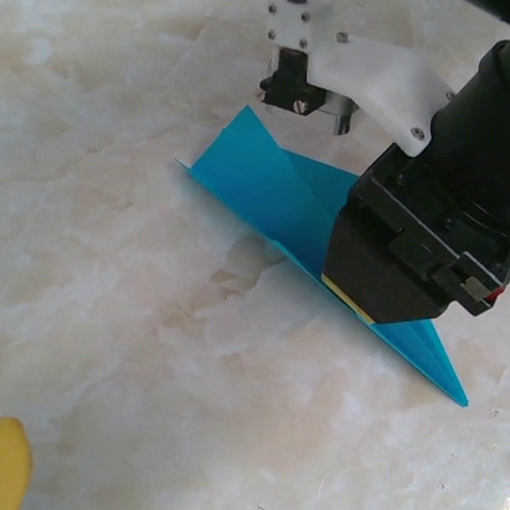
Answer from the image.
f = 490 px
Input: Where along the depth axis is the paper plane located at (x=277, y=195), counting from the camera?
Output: 0.292 metres
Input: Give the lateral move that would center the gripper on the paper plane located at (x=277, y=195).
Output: right by 0.003 metres
